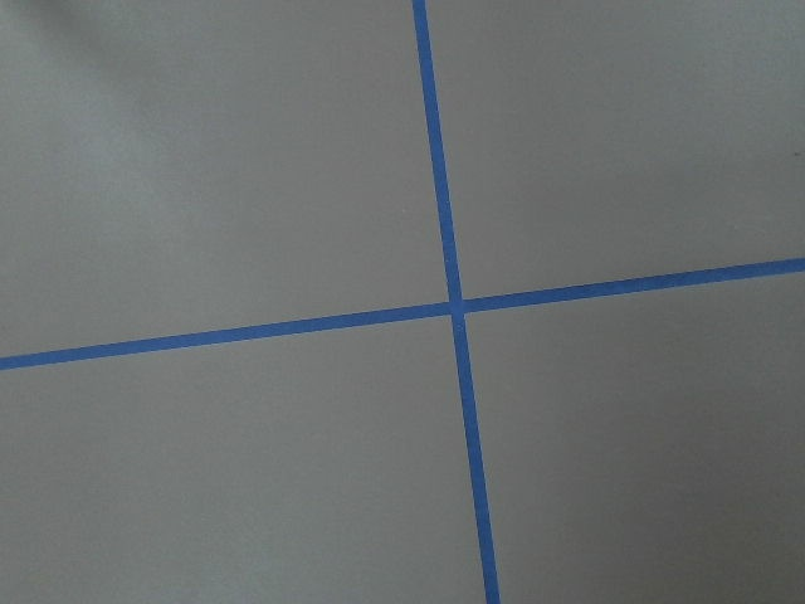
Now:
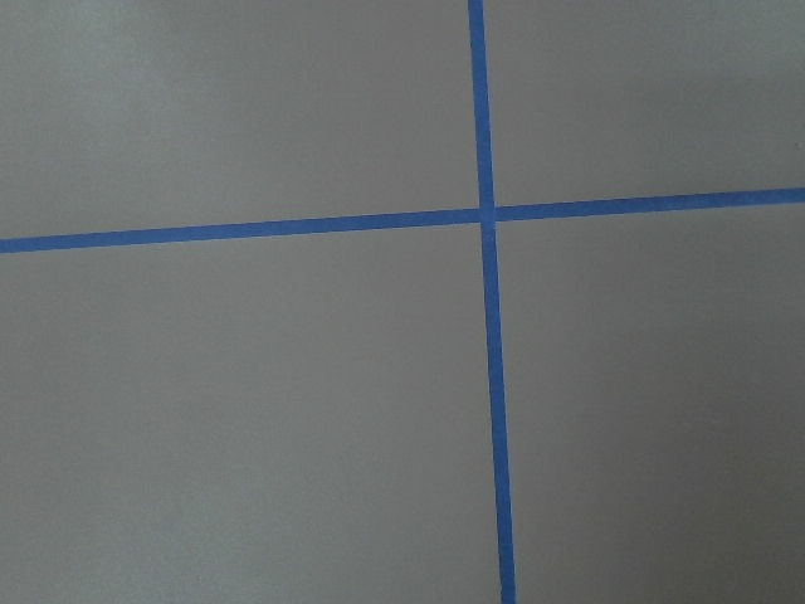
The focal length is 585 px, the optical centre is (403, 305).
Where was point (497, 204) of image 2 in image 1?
[465, 297]
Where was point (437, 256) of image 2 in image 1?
[413, 347]
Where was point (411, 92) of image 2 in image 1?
[382, 203]
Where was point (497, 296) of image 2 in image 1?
[470, 380]
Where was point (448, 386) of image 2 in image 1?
[431, 467]
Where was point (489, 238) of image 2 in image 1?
[460, 328]
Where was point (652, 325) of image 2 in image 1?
[614, 399]
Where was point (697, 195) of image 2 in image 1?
[645, 278]
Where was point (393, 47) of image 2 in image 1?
[363, 165]
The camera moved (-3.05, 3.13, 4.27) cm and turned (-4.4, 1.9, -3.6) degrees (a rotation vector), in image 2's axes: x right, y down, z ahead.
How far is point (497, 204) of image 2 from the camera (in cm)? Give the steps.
In image 1: (465, 297)
Lens distortion: small
With the camera's turn undone = (465, 297) rotated by (4.4, -1.9, 3.6) degrees = (447, 255)
Parallax in y = 255 - 204 = 51 px
Pixels from centre = 255 - 305 = -50 px
Depth = (focal length * move down - pixels from centre * move ahead) / parallax = (585 * 3.13 - (-50) * 4.27) / 51 = (1831.05 - (-213.5)) / 51 = 2044.55 / 51 = 40.1 cm
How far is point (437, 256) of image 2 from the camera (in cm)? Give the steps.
In image 1: (413, 347)
Lens distortion: small
With the camera's turn undone = (413, 347) rotated by (4.4, -1.9, 3.6) degrees = (392, 302)
Parallax in y = 302 - 256 = 46 px
Pixels from centre = 302 - 305 = -3 px
Depth = (focal length * move down - pixels from centre * move ahead) / parallax = (585 * 3.13 - (-3) * 4.27) / 46 = (1831.05 - (-12.81)) / 46 = 1843.86 / 46 = 40.1 cm
